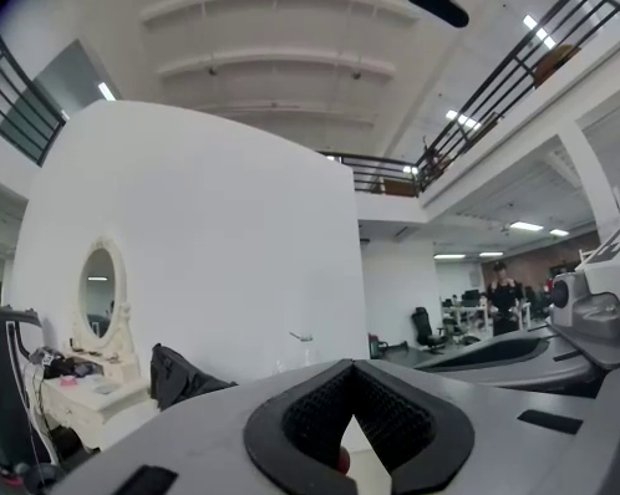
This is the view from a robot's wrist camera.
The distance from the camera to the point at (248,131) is 1.28m.
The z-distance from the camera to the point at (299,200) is 1.11m.
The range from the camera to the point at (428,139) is 3.23m.
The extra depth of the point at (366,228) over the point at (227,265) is 2.09m.
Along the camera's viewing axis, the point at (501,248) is 3.87m out.
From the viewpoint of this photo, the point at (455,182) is 2.00m away.
